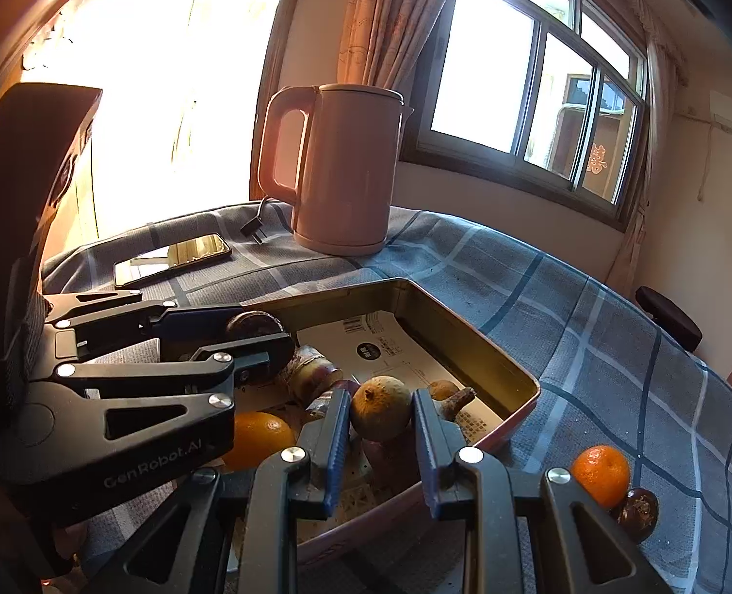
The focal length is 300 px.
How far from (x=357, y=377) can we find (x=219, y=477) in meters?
0.15

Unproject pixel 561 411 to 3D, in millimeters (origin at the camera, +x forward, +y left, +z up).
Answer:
(189, -157, -89)

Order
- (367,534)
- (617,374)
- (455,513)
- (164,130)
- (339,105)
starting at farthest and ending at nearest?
(164,130) > (339,105) > (617,374) > (367,534) > (455,513)

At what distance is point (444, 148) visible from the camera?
3.638 feet

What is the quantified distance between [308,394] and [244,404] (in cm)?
4.8

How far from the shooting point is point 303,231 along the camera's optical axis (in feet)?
1.29

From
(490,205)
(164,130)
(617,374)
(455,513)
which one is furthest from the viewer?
(490,205)

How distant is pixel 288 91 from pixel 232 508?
412 millimetres

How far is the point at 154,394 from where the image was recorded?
2.93 inches

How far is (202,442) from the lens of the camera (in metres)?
0.07

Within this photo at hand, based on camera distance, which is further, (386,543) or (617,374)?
(617,374)

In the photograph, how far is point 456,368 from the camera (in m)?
0.22

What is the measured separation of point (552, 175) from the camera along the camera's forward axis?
1.29 meters

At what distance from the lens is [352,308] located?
23.9 cm

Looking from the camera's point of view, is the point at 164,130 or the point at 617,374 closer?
the point at 617,374

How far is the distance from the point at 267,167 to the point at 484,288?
0.32m

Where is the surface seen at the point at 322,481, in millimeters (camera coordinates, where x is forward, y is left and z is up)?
(68, 12, -49)

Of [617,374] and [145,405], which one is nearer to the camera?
[145,405]

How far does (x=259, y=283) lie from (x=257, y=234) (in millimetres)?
139

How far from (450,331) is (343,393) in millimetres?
129

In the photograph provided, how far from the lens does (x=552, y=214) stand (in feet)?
4.40

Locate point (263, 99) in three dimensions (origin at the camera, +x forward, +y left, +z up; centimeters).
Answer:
(82.9, 36.2, 69.6)

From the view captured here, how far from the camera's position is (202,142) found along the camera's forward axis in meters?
0.87
